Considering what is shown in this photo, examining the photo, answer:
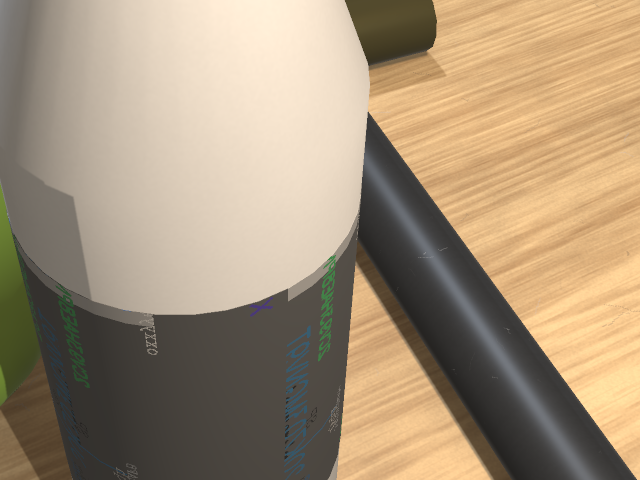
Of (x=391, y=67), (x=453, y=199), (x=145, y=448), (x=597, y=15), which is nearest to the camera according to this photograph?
(x=145, y=448)

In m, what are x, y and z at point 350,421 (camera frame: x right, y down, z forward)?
(0.008, 0.048, 0.295)

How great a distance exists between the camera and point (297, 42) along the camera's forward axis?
0.151 m

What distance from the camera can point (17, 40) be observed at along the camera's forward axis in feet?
0.497

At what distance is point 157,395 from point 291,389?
24 millimetres

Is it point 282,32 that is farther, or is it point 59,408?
point 59,408

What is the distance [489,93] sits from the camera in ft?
1.282

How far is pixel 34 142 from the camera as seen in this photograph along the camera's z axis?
15.5cm

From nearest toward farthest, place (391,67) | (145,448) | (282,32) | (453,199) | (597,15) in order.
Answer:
(282,32) → (145,448) → (453,199) → (391,67) → (597,15)

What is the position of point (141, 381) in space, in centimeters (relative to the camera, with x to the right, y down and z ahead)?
(-2.9, 2.3, 18.3)

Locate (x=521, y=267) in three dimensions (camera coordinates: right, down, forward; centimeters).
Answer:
(6.1, 0.8, 33.5)

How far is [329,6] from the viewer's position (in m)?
0.157

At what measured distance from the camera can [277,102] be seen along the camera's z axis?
152 millimetres

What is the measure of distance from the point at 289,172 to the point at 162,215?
19 millimetres

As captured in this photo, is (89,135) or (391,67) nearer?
(89,135)

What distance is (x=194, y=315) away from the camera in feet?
0.558

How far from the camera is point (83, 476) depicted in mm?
222

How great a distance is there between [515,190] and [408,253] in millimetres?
68

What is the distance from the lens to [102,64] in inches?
5.69

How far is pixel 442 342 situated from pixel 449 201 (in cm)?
7.4

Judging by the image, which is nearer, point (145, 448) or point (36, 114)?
point (36, 114)

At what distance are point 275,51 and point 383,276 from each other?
17.2 centimetres

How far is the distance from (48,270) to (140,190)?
30mm
